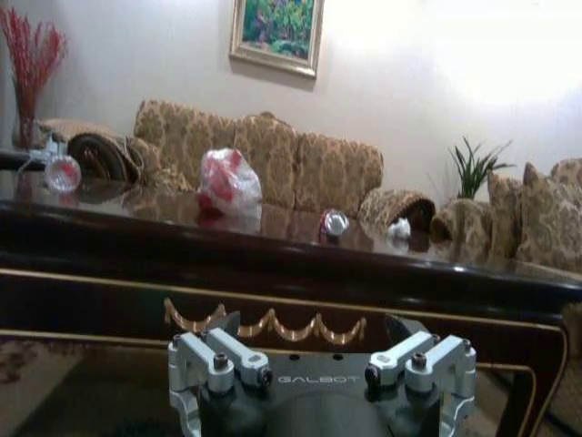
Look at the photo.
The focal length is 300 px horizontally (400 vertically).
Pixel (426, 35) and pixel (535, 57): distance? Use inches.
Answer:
46.6 inches
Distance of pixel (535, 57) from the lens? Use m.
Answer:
3.016 metres
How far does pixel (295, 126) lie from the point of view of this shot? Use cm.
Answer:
277.1 centimetres
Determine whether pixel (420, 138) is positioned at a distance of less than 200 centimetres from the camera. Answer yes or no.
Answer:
no
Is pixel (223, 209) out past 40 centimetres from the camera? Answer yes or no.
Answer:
yes
